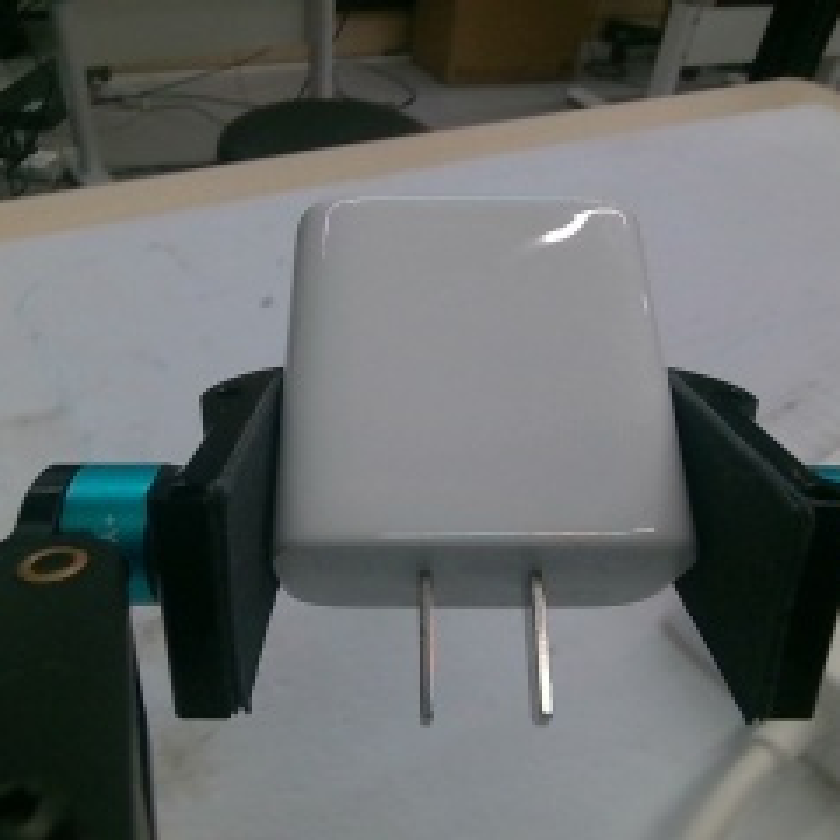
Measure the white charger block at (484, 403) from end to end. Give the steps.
Real span ≈ 5.8 cm
Edges: (484, 201), (484, 603)
Span in pixels = 603 − 201 = 402 px
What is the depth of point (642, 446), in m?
0.092
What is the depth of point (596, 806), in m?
0.183
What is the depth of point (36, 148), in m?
1.777
